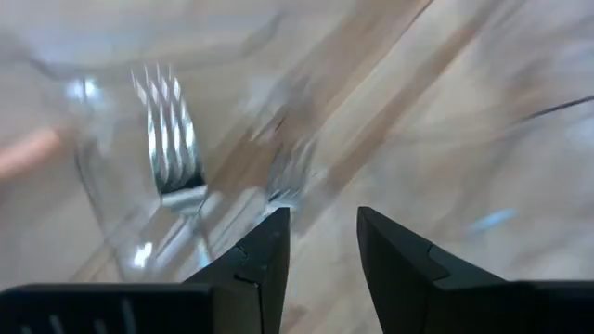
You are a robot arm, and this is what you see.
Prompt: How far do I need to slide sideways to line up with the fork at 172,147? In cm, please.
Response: Left 9.1 cm.

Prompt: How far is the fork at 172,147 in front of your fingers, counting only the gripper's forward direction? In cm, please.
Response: 8.6 cm.

